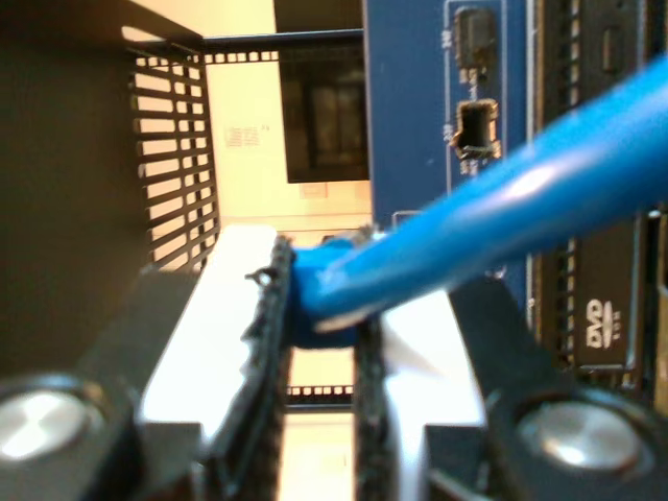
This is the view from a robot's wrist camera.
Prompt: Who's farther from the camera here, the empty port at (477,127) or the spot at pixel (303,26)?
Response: the spot at pixel (303,26)

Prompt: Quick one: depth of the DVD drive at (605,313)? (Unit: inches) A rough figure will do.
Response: 7 inches

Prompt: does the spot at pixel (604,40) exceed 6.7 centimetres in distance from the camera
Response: yep

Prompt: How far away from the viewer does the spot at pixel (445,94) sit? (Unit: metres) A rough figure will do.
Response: 0.18 metres

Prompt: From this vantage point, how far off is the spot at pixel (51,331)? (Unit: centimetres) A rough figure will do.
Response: 29 centimetres

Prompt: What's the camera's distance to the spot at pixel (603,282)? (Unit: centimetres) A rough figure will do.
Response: 17 centimetres

